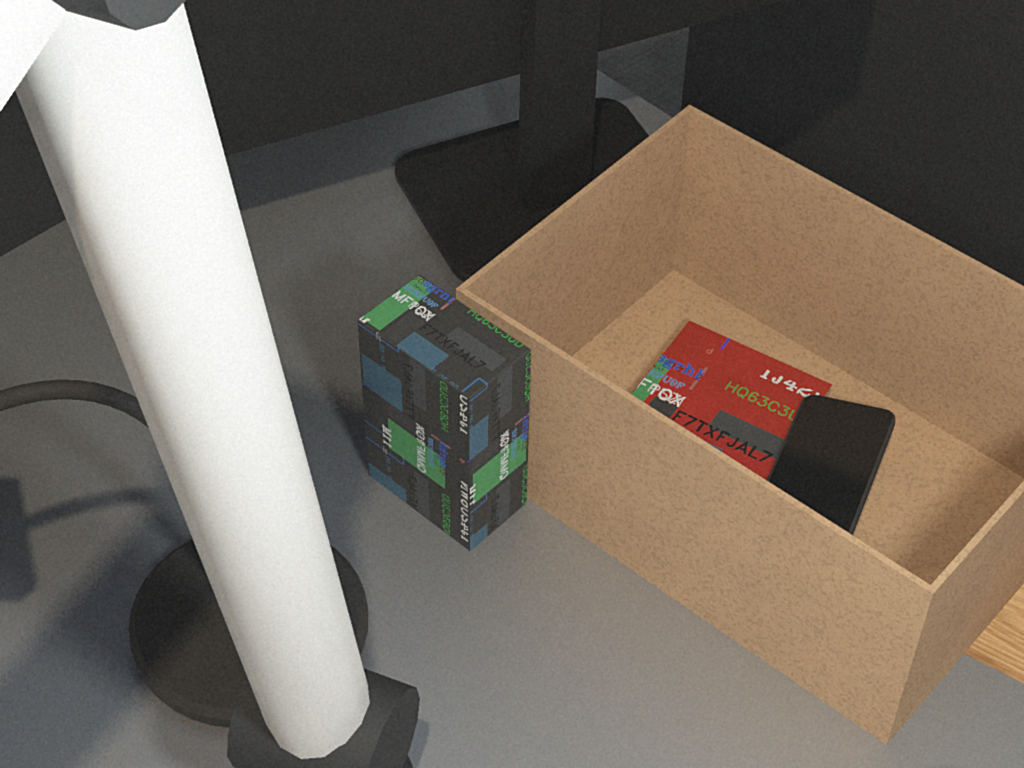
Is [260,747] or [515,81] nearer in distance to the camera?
[260,747]

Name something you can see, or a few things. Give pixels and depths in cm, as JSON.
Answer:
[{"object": "monitor", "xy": [430, 55], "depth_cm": 142.8}, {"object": "phone", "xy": [833, 456], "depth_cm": 135.9}]

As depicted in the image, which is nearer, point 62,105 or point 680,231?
point 62,105

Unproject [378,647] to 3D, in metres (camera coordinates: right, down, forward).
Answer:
(-0.091, 0.180, 1.284)

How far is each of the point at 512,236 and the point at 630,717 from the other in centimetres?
45.7

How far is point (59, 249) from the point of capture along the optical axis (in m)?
1.54

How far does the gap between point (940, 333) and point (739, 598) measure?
0.26 meters

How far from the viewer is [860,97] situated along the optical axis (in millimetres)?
2000

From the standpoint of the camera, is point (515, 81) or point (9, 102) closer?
point (9, 102)

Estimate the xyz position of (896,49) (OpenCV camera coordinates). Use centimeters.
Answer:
(39.3, -34.2, 192.4)

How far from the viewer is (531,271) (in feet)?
4.39

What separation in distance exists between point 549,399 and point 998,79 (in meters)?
0.79

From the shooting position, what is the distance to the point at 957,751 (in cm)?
123.6

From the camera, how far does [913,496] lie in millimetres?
1374

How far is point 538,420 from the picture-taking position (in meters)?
1.30

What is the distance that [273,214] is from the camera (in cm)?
157.0

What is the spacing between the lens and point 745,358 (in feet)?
4.73

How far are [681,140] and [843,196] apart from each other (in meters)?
0.14
